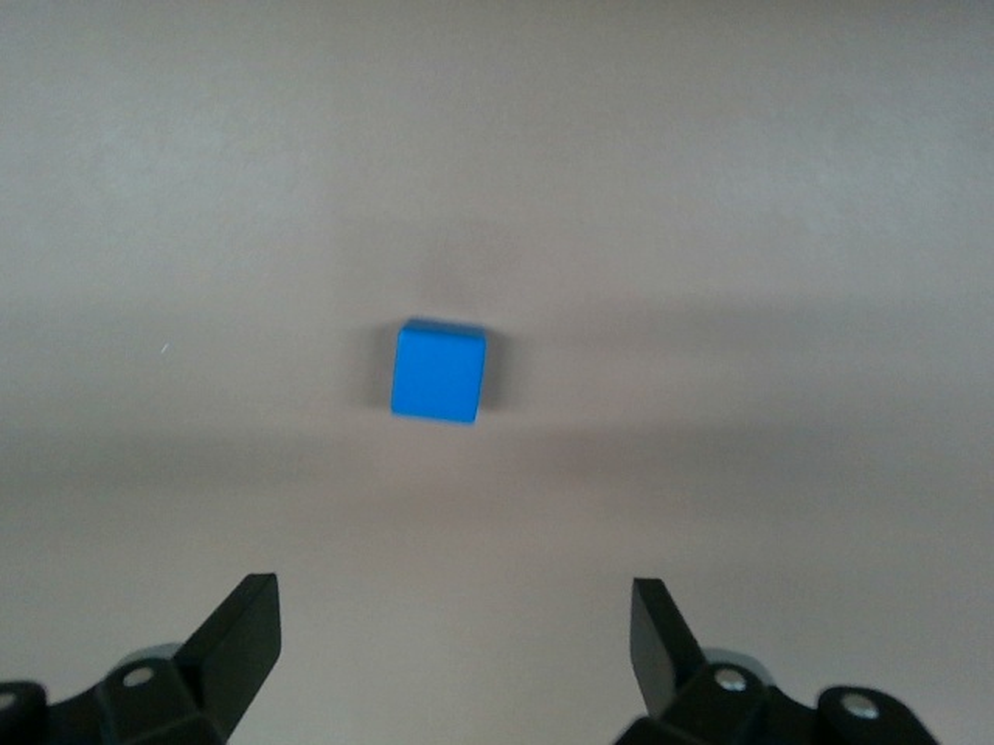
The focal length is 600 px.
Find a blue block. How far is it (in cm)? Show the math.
Position in the image: (440, 356)
Edges: (394, 364), (482, 376)
Span in pixels = √((482 - 394)² + (376 - 364)²) = 89 px
Real span ≈ 4.9 cm
Depth = focal length · real span / span in pixels = 600 · 4.9 / 89 = 33.0 cm
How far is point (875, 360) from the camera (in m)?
0.39
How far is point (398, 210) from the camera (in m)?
0.36
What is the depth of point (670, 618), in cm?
12.6
